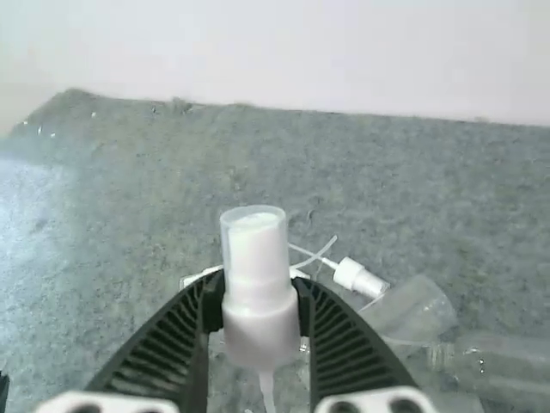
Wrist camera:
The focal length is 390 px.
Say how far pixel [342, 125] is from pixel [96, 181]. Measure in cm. Estimated: 26.7 centimetres.
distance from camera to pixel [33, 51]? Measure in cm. That's 52.4 centimetres.
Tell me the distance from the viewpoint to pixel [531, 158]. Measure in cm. Around 34.0 centimetres.
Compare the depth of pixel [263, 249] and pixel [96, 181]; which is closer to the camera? Pixel [263, 249] is closer.
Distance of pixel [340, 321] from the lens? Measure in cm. About 10.4 centimetres from the camera.
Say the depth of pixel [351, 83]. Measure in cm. Estimated at 40.9 centimetres.
